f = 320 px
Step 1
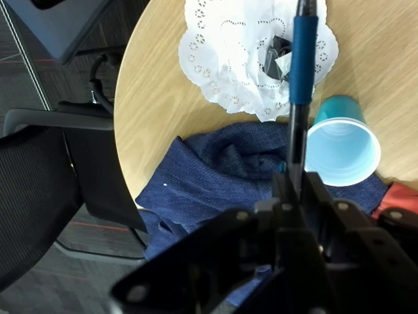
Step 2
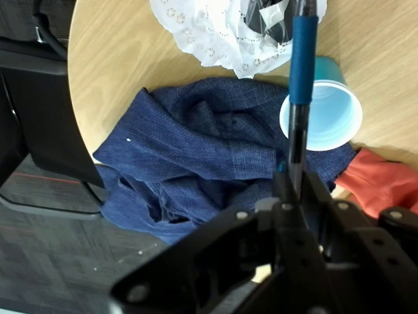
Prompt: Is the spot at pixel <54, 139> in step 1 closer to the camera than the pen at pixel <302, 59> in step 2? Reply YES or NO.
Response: NO

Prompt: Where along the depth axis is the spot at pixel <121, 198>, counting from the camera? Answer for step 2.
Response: 73.9 centimeters

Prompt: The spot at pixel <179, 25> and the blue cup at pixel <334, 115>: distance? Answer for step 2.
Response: 25.1 centimeters

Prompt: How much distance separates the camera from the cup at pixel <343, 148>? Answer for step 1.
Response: 45.3 centimeters

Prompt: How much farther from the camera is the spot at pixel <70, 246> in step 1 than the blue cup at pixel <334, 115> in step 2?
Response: 202.7 centimeters

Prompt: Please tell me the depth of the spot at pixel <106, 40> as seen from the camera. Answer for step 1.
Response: 134.5 centimeters

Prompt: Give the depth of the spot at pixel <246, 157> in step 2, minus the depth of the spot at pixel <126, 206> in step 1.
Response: -65.1 centimeters

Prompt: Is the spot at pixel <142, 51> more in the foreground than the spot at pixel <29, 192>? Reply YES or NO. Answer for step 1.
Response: YES

